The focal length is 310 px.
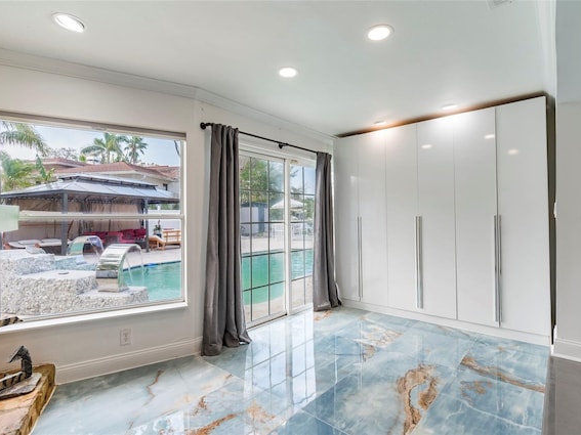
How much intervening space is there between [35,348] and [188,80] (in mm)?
2361

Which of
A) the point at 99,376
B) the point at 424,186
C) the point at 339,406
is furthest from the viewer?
the point at 424,186

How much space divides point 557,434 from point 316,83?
288 cm

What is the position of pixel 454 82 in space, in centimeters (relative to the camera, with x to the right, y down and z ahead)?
(141, -117, 268)

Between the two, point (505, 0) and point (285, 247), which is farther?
point (285, 247)

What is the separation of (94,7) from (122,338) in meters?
2.33

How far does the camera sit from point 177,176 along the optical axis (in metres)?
2.90

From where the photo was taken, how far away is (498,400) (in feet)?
6.82

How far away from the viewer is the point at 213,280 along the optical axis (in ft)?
9.46

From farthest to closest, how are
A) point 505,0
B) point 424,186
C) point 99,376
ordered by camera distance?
point 424,186 > point 99,376 > point 505,0

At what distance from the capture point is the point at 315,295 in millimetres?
4138

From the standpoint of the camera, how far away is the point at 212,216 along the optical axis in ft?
9.55

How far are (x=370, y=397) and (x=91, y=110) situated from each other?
2.99 meters

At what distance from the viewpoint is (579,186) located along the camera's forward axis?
260 cm

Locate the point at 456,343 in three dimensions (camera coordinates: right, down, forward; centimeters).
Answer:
(162, 123, 304)

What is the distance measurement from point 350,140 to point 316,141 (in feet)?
1.57

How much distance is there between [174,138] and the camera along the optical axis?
282 centimetres

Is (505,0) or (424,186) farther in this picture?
(424,186)

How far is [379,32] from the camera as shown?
1.94 m

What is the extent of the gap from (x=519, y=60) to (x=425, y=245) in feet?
6.50

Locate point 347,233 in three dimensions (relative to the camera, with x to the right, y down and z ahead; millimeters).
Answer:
(800, 229, 4328)

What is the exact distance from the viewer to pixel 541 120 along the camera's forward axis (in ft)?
9.57
